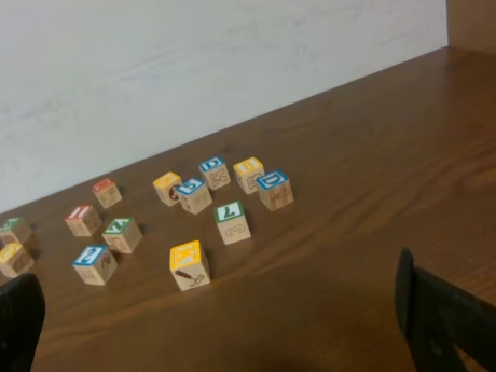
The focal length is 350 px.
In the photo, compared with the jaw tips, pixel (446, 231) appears higher.
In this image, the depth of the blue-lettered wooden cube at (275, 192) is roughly 15.2 inches.
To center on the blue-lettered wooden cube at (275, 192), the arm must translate right.
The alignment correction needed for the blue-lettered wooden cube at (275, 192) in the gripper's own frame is 2.6 inches right and 4.1 inches down.
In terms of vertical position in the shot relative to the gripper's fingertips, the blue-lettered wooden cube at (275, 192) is further up.
